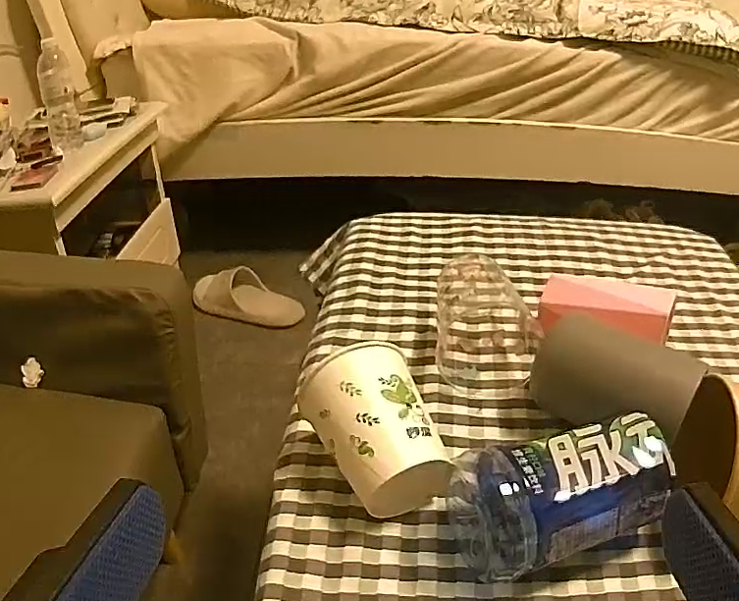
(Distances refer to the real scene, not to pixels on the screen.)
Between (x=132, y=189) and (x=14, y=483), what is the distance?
84.8 centimetres

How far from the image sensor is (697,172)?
1.271 metres

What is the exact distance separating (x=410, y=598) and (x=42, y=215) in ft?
2.768

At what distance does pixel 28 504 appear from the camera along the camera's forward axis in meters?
0.566

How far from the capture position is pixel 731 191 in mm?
1281

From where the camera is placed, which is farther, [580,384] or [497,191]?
[497,191]

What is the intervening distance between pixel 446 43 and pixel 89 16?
864 mm

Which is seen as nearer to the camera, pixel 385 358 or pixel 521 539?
pixel 521 539

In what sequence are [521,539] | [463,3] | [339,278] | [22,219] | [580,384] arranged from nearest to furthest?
[521,539] → [580,384] → [339,278] → [22,219] → [463,3]

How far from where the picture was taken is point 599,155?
1285 millimetres

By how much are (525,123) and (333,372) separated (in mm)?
1085

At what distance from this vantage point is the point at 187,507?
0.912 m

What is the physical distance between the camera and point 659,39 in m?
1.123

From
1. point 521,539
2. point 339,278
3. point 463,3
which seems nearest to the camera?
point 521,539

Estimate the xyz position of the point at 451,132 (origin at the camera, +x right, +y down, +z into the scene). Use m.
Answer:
(0.178, -0.371, 1.289)

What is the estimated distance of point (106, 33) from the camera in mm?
1327

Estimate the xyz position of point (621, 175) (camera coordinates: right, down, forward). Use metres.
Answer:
(0.585, -0.296, 1.305)

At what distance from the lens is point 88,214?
122.9cm

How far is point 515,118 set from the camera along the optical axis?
127.8 cm

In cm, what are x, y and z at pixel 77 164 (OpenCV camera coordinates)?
(-50.6, -23.4, 93.9)

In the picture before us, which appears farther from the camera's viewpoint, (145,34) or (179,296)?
(145,34)

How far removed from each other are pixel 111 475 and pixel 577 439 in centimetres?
52.2

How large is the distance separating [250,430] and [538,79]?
93.6 cm
